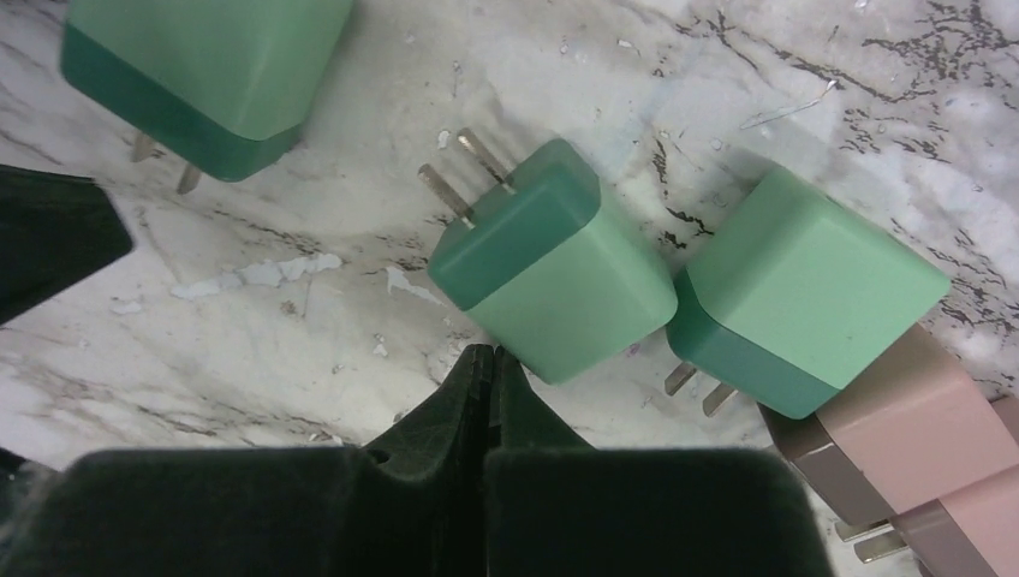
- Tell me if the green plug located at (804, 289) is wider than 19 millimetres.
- yes
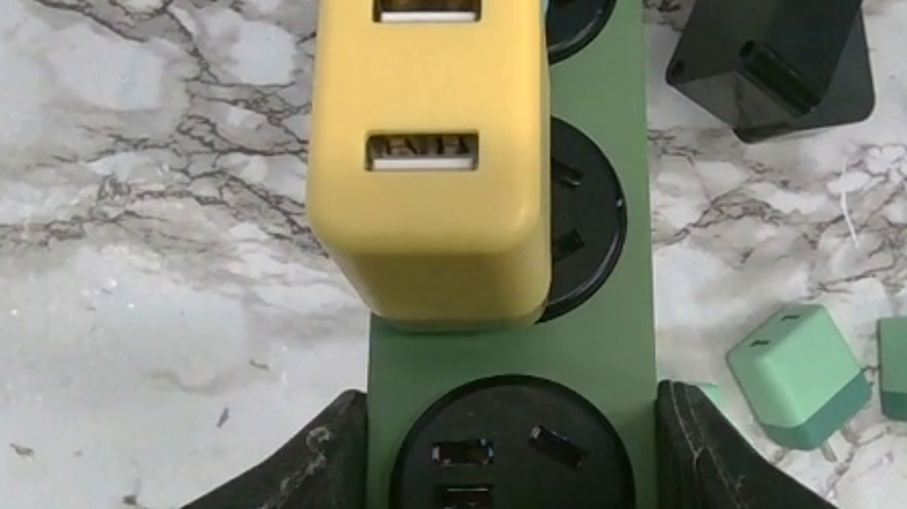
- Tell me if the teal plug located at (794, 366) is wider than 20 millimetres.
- yes
